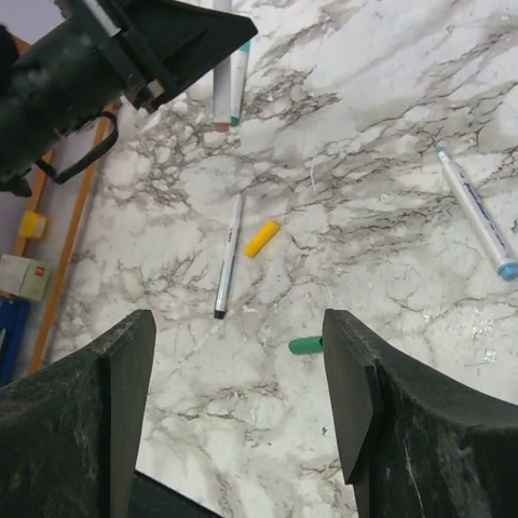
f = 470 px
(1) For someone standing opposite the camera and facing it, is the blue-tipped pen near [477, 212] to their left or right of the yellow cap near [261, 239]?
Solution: left
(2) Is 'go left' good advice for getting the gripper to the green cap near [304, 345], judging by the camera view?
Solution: no
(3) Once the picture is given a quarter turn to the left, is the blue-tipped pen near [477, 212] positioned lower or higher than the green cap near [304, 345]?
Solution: higher
